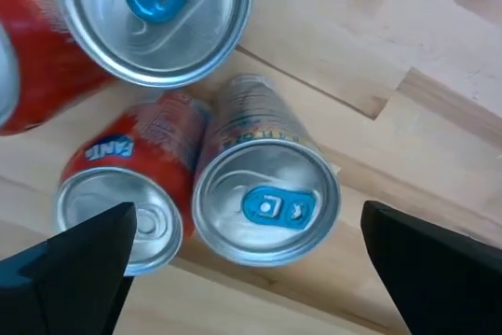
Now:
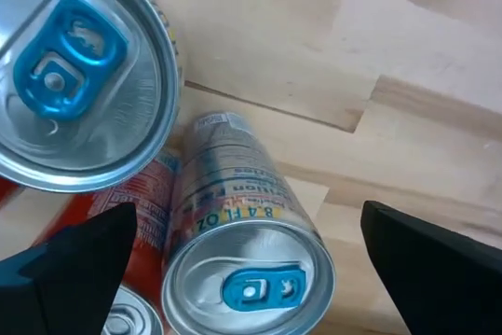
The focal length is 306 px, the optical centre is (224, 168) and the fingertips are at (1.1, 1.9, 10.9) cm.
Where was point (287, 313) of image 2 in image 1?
[292, 237]
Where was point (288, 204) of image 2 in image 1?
[310, 142]
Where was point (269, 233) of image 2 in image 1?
[291, 158]
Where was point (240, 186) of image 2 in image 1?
[273, 120]
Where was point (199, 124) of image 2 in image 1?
[236, 81]
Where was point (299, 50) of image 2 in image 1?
[339, 30]
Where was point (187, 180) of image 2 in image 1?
[222, 118]
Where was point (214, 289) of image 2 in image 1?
[237, 199]
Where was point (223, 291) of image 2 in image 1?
[243, 202]
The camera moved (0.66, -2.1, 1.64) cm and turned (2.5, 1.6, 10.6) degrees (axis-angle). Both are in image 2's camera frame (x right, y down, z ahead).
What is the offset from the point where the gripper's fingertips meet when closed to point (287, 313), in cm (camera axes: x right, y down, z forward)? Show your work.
Same point in image 1: (292, 237)
Lens distortion: small
With the camera's turn undone = (292, 237) rotated by (-2.5, -1.6, -10.6) degrees = (297, 238)
Disparity in y = 238 − 313 = -75 px
Pixels from centre = 238 − 168 = 70 px
Depth = (focal length × move down − pixels from centre × move ahead) / disparity = (306 × (-2.1) − 70 × 1.64) / (-75) = (-642.6 − 114.8) / (-75) = -757.4 / (-75) = 10.1 cm
Right of the camera = (x − centre x) × depth / focal length = (287 − 224) × 10.1 / 306 = 2.1 cm
Down from the camera = (y − centre y) × depth / focal length = (313 − 168) × 10.1 / 306 = 4.8 cm
From the fingertips = (right, down, depth) − fingertips = (2.1, 4.8, 10.1) − (1.1, 1.9, 10.9) = (1.0, 2.9, -0.8) cm
Would closing now pinch that exact spot? no
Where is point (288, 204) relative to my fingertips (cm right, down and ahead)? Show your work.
Same point in image 1: (310, 142)
Lens distortion: small
With the camera's turn undone = (310, 142) rotated by (-2.5, -1.6, -10.6) degrees = (296, 141)
Disparity in y = 141 − 204 = -63 px
Pixels from centre = 141 − 168 = -27 px
Depth = (focal length × move down − pixels from centre × move ahead) / disparity = (306 × (-2.1) − (-27) × 1.64) / (-63) = (-642.6 − (-44.28)) / (-63) = -598.32 / (-63) = 9.5 cm
Right of the camera = (x − centre x) × depth / focal length = (288 − 224) × 9.5 / 306 = 2.0 cm
Down from the camera = (y − centre y) × depth / focal length = (204 − 168) × 9.5 / 306 = 1.1 cm
From the fingertips = (right, down, depth) − fingertips = (2.0, 1.1, 9.5) − (1.1, 1.9, 10.9) = (0.9, -0.8, -1.4) cm
Would closing now pinch that exact spot? maybe
